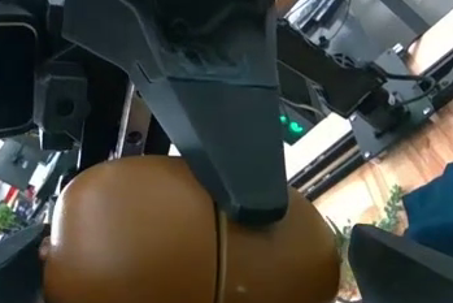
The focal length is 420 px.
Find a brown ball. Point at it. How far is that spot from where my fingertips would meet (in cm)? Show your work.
Where the fingertips would meet: at (211, 246), depth ~ 11.0 cm
Brown ball: at (186, 291), depth ~ 7.8 cm
Ahead = object depth - fingertip depth = 7.8 - 11.0 = -3.2 cm
Right of the fingertips ~ -0.8 cm
Down from the fingertips ~ 0.3 cm
Distance = sqrt(ahead**2 + right**2 + down**2) = sqrt((-3.2)**2 + (-0.8)**2 + 0.3**2) = 3.3 cm
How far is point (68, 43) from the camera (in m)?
0.146
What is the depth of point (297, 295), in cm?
8.2
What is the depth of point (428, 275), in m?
0.079
